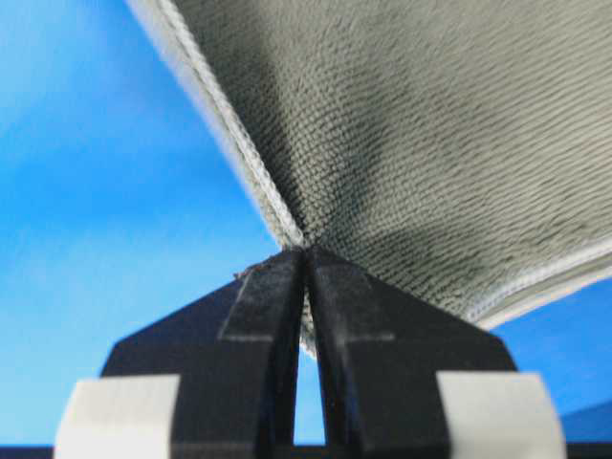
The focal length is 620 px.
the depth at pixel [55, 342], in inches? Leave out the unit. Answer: 9.7
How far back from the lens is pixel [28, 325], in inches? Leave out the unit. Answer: 9.7
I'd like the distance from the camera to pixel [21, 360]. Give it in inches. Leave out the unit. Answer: 9.9
